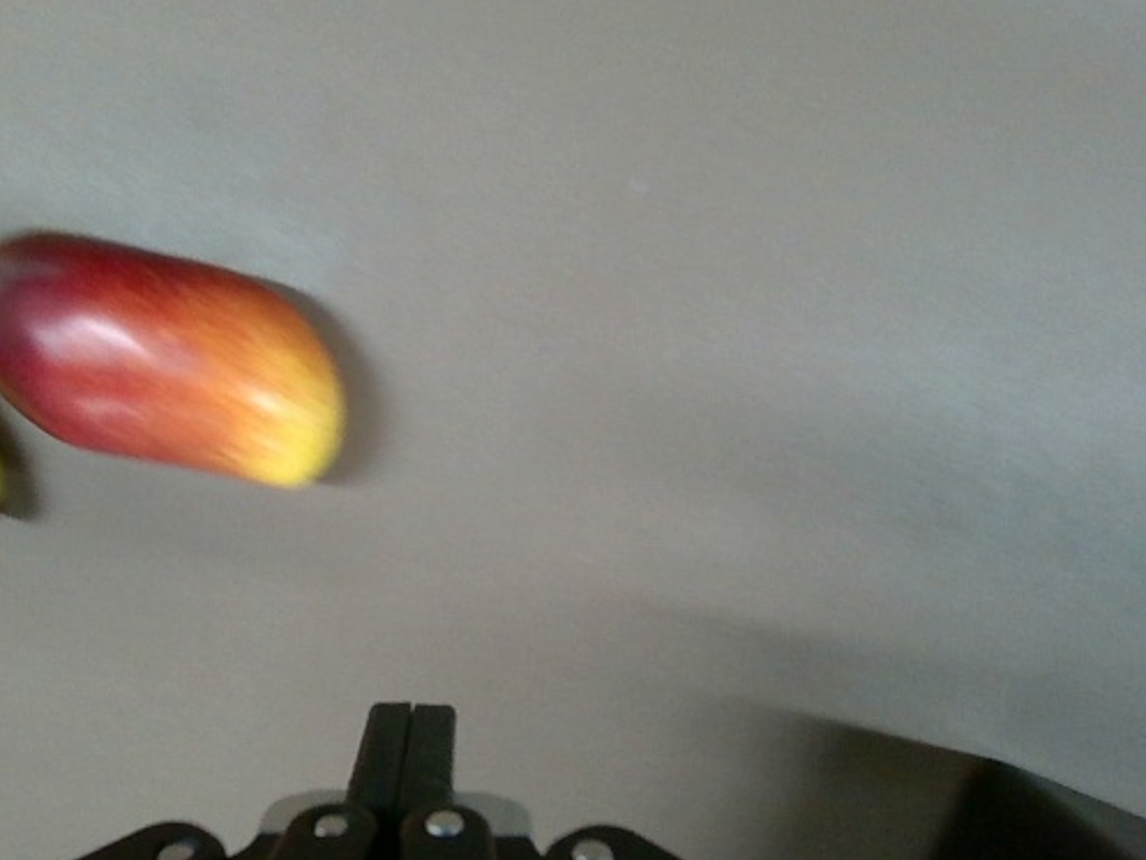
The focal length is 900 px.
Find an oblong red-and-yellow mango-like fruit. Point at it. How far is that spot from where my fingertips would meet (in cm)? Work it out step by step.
Where the fingertips would meet: pixel (410, 788), depth ~ 16.4 cm
Oblong red-and-yellow mango-like fruit: pixel (162, 360), depth ~ 25.2 cm
Ahead = object depth - fingertip depth = 25.2 - 16.4 = 8.8 cm
Right of the fingertips ~ -7.5 cm
Down from the fingertips ~ -8.7 cm
Total distance = sqrt(ahead**2 + right**2 + down**2) = sqrt(8.8**2 + (-7.5)**2 + (-8.7)**2) = 14.5 cm
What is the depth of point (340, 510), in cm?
30.7
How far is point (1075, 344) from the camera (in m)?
0.278
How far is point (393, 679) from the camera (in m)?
0.312
